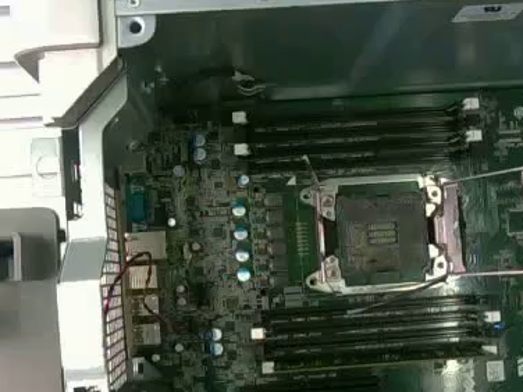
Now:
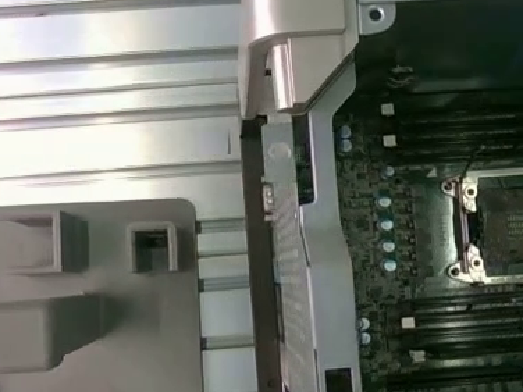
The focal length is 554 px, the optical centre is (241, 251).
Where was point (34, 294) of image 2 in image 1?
out of view
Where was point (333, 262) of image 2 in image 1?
[84, 280]
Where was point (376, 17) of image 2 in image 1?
[136, 29]
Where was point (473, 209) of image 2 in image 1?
[332, 218]
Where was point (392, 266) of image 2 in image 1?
[246, 275]
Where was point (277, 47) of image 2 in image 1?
[40, 61]
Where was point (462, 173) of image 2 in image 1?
[320, 181]
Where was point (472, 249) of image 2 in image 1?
[330, 258]
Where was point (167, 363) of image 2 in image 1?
[27, 372]
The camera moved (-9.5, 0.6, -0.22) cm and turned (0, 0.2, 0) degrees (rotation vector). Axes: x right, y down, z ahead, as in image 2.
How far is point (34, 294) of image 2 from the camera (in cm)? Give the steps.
In image 1: out of view, so can't triangulate
Depth by eye: about 36.6 cm
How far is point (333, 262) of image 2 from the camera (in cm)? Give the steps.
In image 1: (84, 280)
Lens distortion: small
Without the rotation = (84, 280) rotated by (0, -0.2, 0) degrees = (82, 280)
Disparity in x = 82 - 333 = -251 px
Pixels from centre = 82 - 241 = -159 px
Depth = (focal length * move right - pixels from centre * move ahead) / disparity = (554 * (-9.5) - (-159) * (-0.22)) / (-251) = (-5263 - 34.98) / (-251) = -5297.98 / (-251) = 21.1 cm
